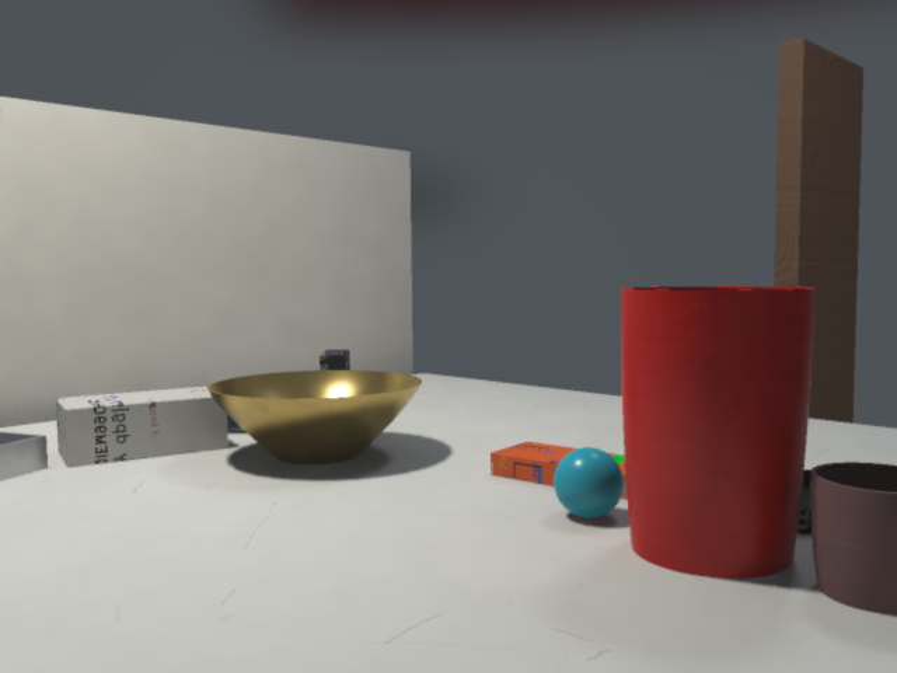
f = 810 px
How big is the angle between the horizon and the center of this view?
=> 4°
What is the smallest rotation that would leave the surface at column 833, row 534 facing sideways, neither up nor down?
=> 3°
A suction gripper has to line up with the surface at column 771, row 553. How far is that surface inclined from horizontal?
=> 85°
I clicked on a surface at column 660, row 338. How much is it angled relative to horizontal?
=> 89°
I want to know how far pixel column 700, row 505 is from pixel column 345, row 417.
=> 0.25 m
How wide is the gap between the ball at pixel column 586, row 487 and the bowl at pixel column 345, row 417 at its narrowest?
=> 0.14 m
